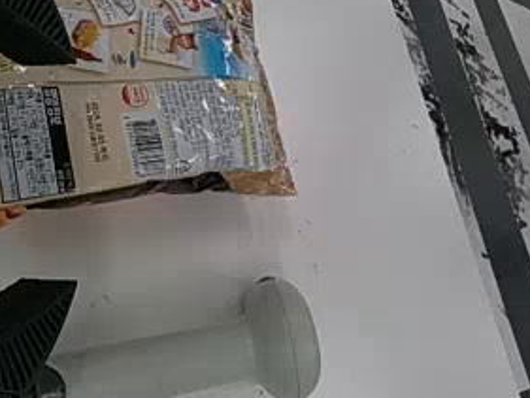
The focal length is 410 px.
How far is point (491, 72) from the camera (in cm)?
232.2
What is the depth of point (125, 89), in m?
0.24
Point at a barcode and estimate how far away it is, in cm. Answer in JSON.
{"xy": [149, 163], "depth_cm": 23.2}
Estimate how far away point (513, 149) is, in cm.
213.3
